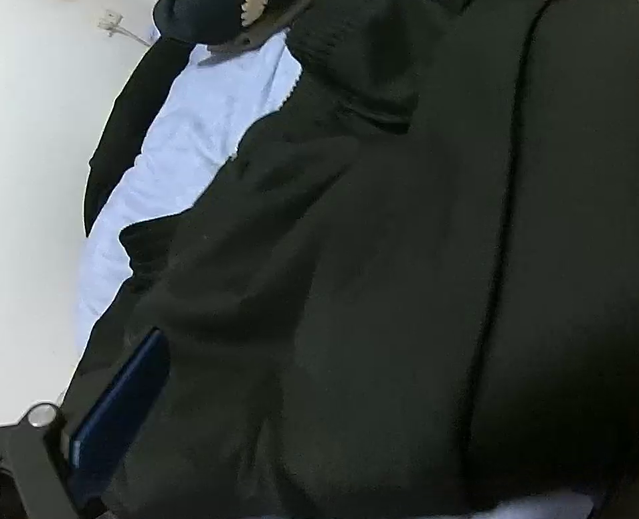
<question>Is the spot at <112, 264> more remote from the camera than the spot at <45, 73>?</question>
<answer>No.</answer>
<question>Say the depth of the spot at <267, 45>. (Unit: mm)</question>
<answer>~431 mm.</answer>
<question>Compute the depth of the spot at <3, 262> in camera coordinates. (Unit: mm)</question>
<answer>~757 mm.</answer>
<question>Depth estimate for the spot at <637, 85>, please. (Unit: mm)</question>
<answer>~91 mm.</answer>
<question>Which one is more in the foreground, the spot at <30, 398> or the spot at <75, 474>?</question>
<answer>The spot at <75, 474>.</answer>
